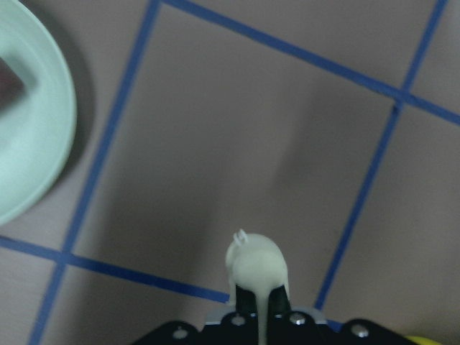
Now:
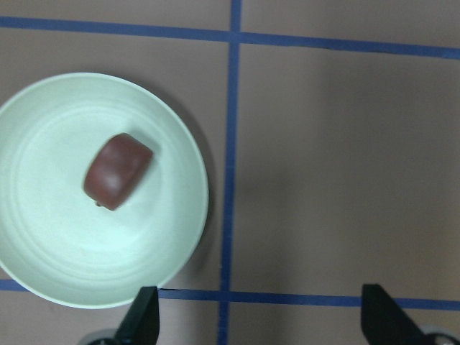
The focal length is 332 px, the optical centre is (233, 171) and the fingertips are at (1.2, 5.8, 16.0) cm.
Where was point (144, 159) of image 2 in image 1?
[9, 89]
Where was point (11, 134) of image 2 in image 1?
out of view
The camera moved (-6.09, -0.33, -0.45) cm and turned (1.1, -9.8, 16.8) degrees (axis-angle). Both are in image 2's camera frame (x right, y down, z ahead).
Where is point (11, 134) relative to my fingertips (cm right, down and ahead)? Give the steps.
Same point in image 1: out of view, so can't triangulate
Depth ≈ 29.0 cm
Right of the camera = (x − centre x) × depth ÷ focal length = (11 − 233) × 29.0 ÷ 332 = -19.4 cm
Down from the camera = (y − centre y) × depth ÷ focal length = (134 − 171) × 29.0 ÷ 332 = -3.2 cm
From the fingertips = (right, down, depth) − fingertips = (-19.4, -3.2, 29.0) − (1.2, 5.8, 16.0) = (-20.6, -9.0, 13.0) cm
Would the fingertips close on that exact spot? no
